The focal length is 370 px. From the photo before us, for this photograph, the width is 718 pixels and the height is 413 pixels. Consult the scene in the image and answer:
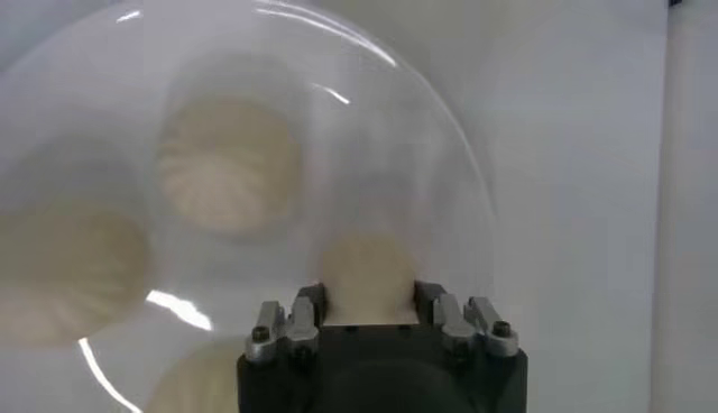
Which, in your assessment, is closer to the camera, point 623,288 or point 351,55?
point 351,55

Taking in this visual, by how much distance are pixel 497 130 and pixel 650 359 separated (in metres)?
0.223

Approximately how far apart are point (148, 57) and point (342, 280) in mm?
174

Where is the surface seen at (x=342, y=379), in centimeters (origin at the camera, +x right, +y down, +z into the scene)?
(-0.7, 6.0, 13.3)

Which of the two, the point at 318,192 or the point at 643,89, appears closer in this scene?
the point at 318,192

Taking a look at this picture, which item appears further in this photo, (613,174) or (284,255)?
(613,174)

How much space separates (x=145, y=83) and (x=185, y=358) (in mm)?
170

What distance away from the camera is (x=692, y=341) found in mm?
293

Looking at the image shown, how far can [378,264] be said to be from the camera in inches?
9.02

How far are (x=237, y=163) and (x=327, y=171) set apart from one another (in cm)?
5.8

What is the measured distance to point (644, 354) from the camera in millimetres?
293

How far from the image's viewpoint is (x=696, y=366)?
0.949 feet

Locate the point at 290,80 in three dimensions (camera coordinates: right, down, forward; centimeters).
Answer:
(-4.6, -8.5, 23.7)

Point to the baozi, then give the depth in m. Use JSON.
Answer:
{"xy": [364, 268], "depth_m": 0.228}

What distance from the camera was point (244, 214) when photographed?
238 mm

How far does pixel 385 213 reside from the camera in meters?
0.253

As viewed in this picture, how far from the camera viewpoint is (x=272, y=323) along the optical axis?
0.539 ft

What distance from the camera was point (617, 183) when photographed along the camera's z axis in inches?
11.40
